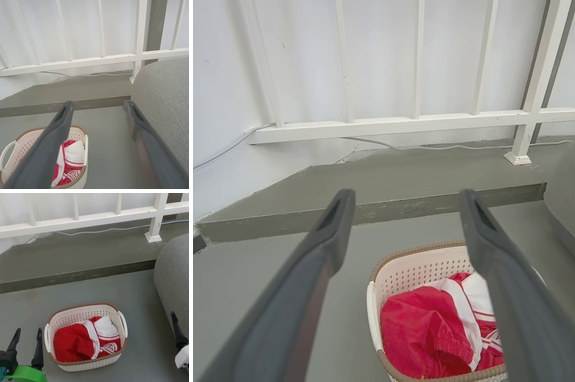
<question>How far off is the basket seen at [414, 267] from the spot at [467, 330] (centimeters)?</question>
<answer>Around 14.5 centimeters, point to point.</answer>
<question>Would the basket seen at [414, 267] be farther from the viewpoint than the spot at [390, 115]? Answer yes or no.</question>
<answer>no</answer>
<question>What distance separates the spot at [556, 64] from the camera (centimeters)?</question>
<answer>Close to 88.3 centimeters.</answer>
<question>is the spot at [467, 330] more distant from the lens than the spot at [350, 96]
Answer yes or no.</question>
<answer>no</answer>
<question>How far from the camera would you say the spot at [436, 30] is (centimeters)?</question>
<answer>The camera is 83.7 centimeters from the spot at [436, 30].</answer>
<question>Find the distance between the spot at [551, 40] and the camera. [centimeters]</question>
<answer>I'd say 66.6 centimeters.</answer>
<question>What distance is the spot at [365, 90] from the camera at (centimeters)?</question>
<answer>91.8 centimeters or so.</answer>
